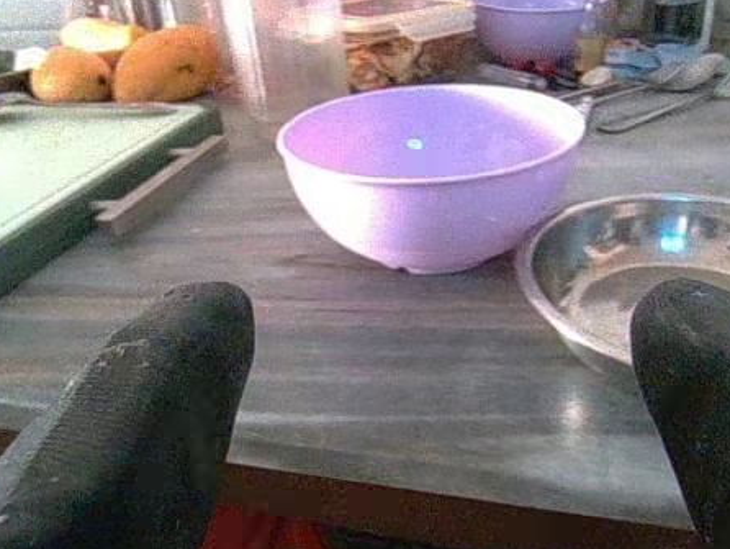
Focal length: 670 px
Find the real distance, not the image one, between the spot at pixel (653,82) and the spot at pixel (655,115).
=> Approximately 0.082 meters
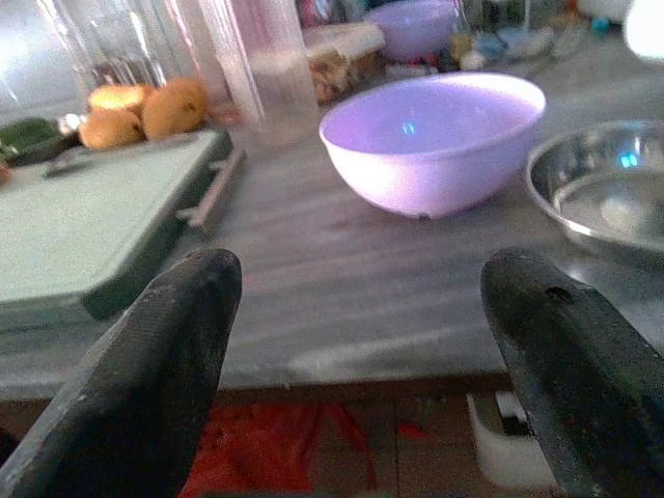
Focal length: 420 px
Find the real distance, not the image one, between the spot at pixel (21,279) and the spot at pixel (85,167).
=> Approximately 0.223 meters
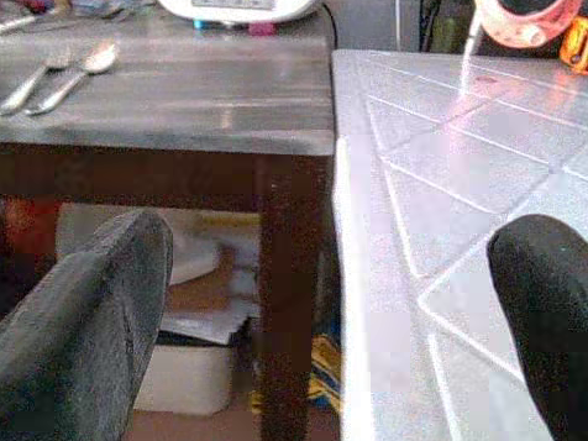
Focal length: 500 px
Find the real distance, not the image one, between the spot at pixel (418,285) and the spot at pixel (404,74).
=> Approximately 0.411 meters
